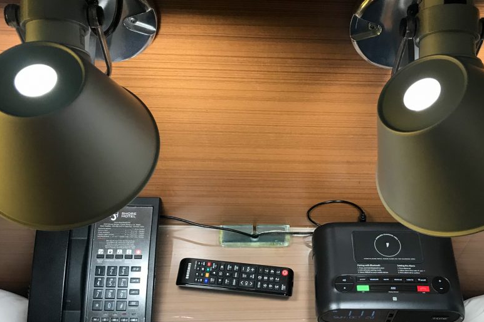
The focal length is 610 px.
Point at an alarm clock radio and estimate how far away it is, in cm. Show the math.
Pixel: (384, 279)
Edges: (314, 264), (461, 294)
Apparent size = √((461 - 314)² + (294 - 264)²) = 150 px
Actual size ≈ 22.5 cm
Depth = focal length · actual size / apparent size = 610 · 22.5 / 150 = 91.5 cm
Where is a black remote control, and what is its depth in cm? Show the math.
Pixel: (236, 277)
Edges: (179, 271), (292, 283)
Apparent size = √((292 - 179)² + (283 - 271)²) = 114 px
Actual size ≈ 18.0 cm
Depth = focal length · actual size / apparent size = 610 · 18.0 / 114 = 96.3 cm
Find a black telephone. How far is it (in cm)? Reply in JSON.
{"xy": [96, 282], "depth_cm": 90.4}
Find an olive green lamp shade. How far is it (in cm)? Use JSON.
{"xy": [59, 139], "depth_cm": 47.1}
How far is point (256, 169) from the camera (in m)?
0.93
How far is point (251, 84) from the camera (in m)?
0.79
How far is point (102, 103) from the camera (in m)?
0.49
